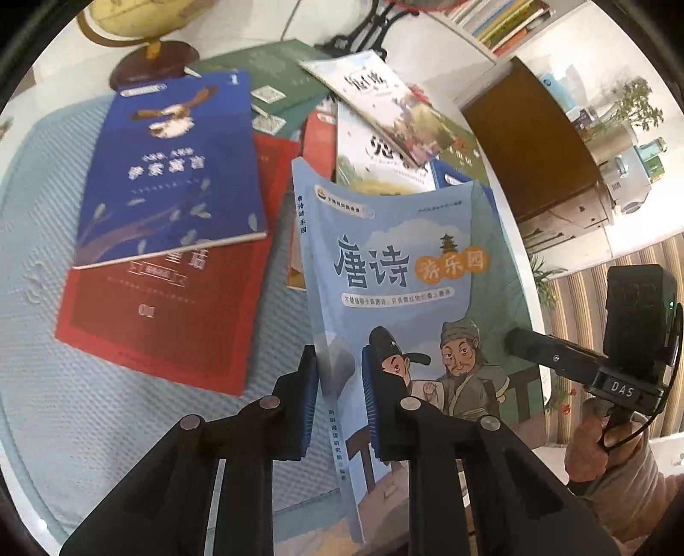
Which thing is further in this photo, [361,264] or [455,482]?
[361,264]

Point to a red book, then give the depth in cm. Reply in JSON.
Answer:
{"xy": [163, 329], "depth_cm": 15.3}

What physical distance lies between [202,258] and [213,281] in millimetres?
19

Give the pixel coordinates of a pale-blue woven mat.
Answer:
(43,278)

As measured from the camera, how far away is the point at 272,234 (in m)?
0.201

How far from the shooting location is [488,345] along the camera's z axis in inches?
5.90

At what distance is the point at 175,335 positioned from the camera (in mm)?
157

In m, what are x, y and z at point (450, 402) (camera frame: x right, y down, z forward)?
(0.068, 0.072, 0.140)

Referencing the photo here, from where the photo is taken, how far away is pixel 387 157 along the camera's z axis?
28.2 cm

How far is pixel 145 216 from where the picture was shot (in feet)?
0.518

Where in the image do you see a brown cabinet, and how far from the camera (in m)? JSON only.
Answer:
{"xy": [535, 141], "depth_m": 0.420}

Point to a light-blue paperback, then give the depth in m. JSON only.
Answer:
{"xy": [398, 265], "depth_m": 0.172}

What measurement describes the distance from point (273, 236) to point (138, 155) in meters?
0.153

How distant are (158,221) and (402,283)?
184mm

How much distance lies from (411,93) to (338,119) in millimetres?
195

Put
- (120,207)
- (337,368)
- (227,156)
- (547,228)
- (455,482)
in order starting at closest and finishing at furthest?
(455,482) → (337,368) → (120,207) → (227,156) → (547,228)

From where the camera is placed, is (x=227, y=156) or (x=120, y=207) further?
(x=227, y=156)

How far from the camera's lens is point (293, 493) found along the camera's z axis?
166mm

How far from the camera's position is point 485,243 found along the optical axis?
175 millimetres

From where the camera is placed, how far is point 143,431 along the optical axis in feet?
0.422

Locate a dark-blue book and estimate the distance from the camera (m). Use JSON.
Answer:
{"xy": [171, 171], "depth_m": 0.172}

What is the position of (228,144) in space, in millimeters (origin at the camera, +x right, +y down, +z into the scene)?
(-100, -127, 198)
